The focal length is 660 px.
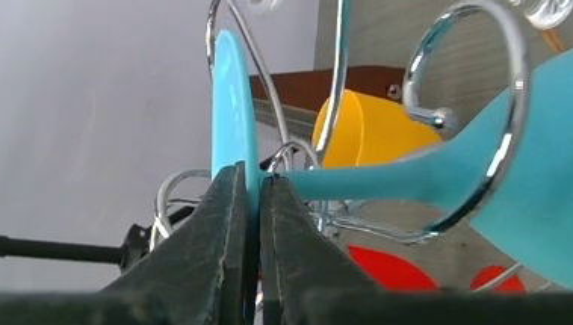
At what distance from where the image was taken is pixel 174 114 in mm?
950

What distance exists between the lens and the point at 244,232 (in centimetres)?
10.8

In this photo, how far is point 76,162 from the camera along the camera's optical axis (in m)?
0.89

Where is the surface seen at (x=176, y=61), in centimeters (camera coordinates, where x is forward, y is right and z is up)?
(95.4, -16.4, 15.0)

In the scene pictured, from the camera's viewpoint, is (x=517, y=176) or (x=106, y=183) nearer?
(x=517, y=176)

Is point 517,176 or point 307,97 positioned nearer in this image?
point 517,176

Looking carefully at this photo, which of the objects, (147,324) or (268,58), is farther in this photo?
(268,58)

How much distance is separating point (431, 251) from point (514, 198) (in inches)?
20.72

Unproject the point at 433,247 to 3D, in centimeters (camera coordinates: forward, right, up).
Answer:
(66.8, 14.6, -8.4)

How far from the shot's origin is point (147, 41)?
936 mm

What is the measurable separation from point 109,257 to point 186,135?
30.0 cm

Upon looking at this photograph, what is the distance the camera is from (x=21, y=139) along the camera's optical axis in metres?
0.86

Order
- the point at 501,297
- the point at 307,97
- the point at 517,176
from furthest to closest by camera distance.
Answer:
1. the point at 307,97
2. the point at 517,176
3. the point at 501,297

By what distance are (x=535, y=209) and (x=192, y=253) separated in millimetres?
94

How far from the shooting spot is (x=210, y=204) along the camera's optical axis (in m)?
0.12

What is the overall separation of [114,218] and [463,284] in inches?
19.52

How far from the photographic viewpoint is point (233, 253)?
9.6 cm

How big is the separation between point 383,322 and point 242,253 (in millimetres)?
66

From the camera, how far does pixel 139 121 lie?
0.93m

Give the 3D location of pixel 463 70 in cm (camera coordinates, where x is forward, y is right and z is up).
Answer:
(65.8, 17.7, 9.4)

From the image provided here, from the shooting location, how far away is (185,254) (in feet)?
0.31

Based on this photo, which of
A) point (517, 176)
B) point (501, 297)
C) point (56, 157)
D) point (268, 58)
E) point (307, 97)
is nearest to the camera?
point (501, 297)

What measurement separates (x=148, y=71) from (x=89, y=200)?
200 mm
